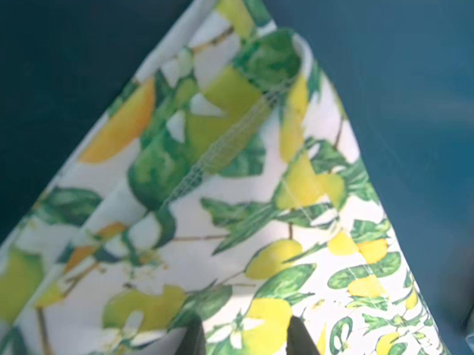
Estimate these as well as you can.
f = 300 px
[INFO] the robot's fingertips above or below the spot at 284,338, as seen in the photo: above
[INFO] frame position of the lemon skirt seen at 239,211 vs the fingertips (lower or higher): higher
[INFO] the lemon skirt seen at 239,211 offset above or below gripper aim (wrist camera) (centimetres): 4 up
